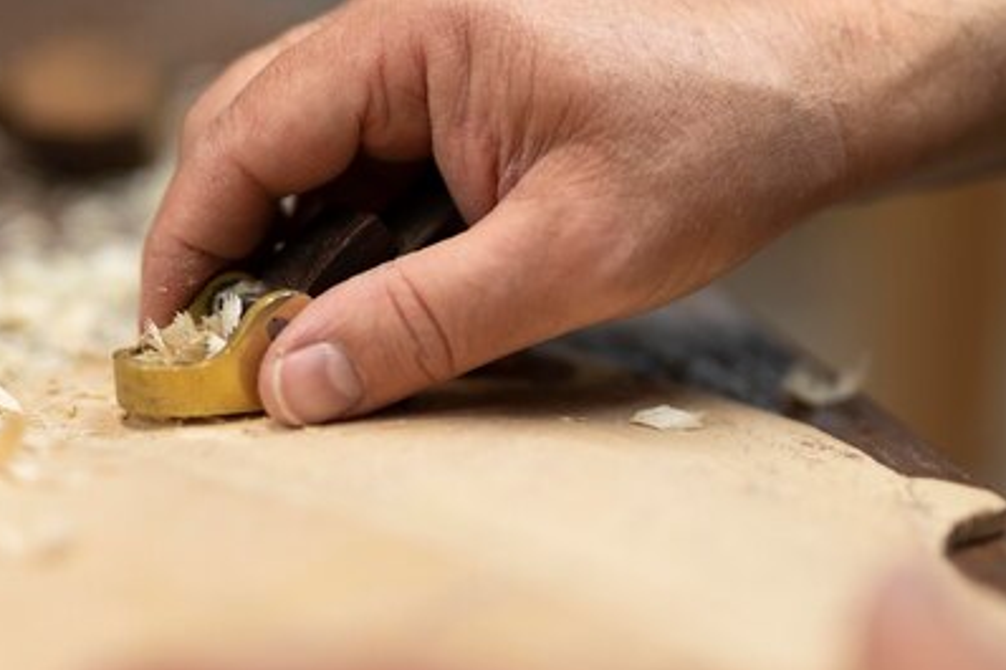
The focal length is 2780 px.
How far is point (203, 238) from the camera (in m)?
0.46
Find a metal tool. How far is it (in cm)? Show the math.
Location: (279, 299)
Edge pixels: (130, 413), (441, 180)
Span in pixels = sqrt((441 - 130)^2 + (413 - 180)^2) = 389 px
True span: about 6.3 cm
Depth = focal length * true span / span in pixels = 2780 * 6.3 / 389 = 45.0 cm
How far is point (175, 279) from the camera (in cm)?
46.6
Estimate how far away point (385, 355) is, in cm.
43.2
